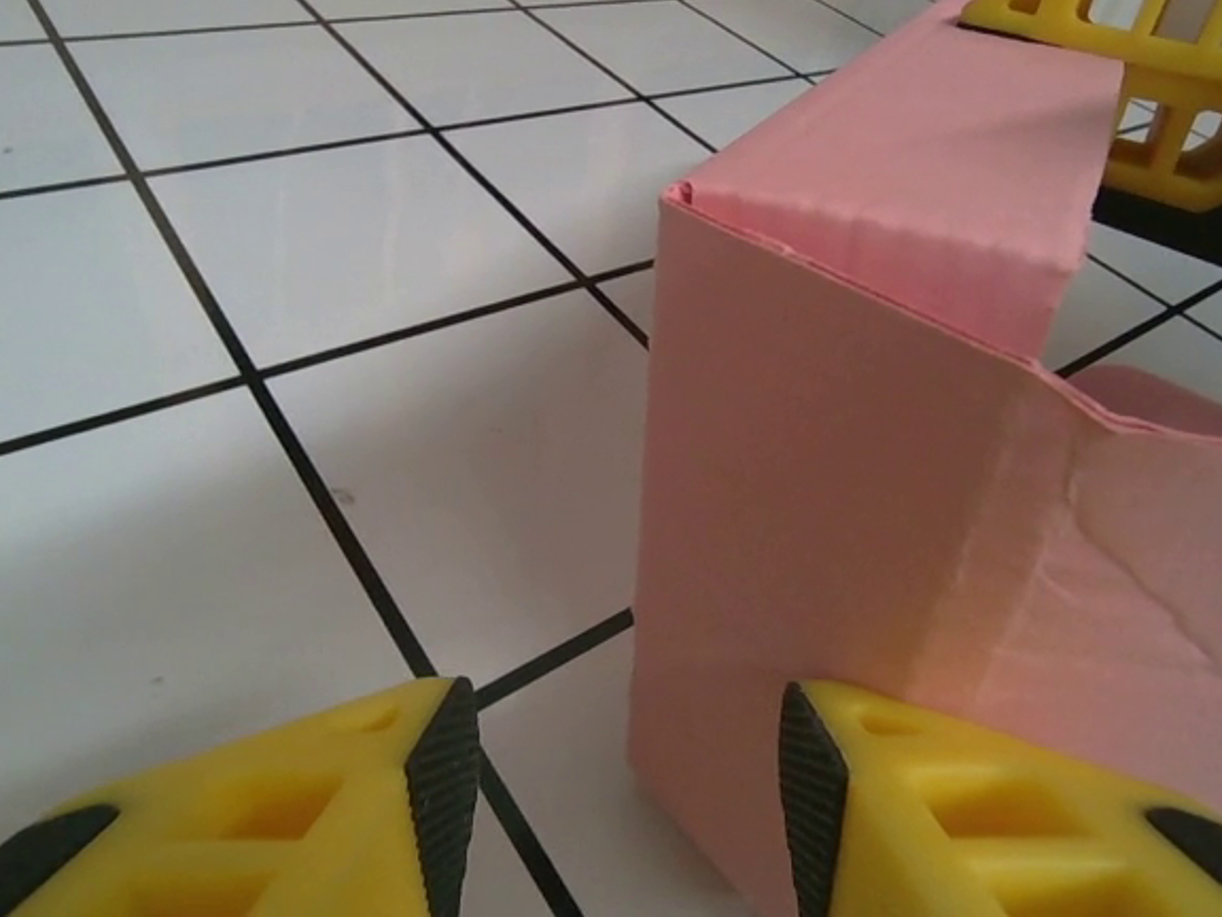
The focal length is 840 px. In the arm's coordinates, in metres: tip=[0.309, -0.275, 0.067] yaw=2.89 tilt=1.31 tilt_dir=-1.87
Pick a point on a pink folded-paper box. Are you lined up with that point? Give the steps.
Pink folded-paper box: pixel (921, 518)
Where the gripper would land if lowered straight down: (556, 902)
Gap right in the picture ≈ 0.020 m
Gap up in the picture ≈ 0.002 m
Picture right, in the arm's axes = (cos(yaw), sin(yaw)) = (cos(2.89), sin(2.89)) = (-0.969, 0.249)
Picture up, in the arm's axes = (-sin(yaw), cos(yaw)) = (-0.249, -0.969)
Move = gap right · picture right + gap up · picture up = 0.020 · (-0.969, 0.249) + 0.002 · (-0.249, -0.969) = (-0.020, 0.003) m
Goal = tip + move = (0.309, -0.275) + (-0.020, 0.003) = (0.289, -0.272) m
Distance to move = √((-0.020)² + 0.003²) = 0.02022 m
Lined up (within 0.02 m)? 0.02022 ≥ 0.02, so no
